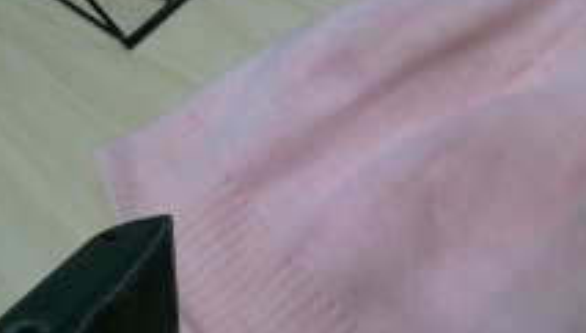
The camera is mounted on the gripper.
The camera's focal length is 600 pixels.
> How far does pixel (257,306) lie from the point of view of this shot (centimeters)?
About 19.4 centimeters from the camera.
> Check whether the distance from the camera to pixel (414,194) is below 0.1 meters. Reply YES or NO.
NO
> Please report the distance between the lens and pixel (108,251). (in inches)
About 3.3 inches.
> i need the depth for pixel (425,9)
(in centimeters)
The depth is 21.0 centimeters.
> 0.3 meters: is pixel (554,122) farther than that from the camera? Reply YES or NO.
NO
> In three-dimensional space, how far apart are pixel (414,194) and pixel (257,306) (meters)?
Just about 0.063 meters.
